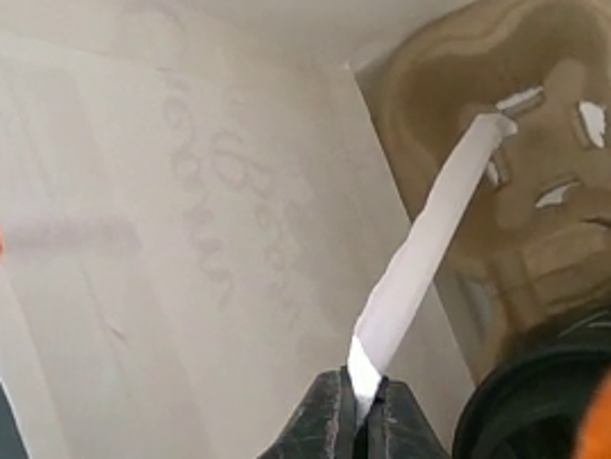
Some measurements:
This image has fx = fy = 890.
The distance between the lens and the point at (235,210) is 23.9 centimeters.
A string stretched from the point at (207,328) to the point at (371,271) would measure 10.5 centimeters.
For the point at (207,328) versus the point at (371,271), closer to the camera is the point at (207,328).
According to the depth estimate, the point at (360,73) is 35.5 centimeters from the camera.
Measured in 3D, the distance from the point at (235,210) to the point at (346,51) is 12.4 centimeters.
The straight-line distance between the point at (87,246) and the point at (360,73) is 19.9 centimeters.
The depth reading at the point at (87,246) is 17.9 centimeters.
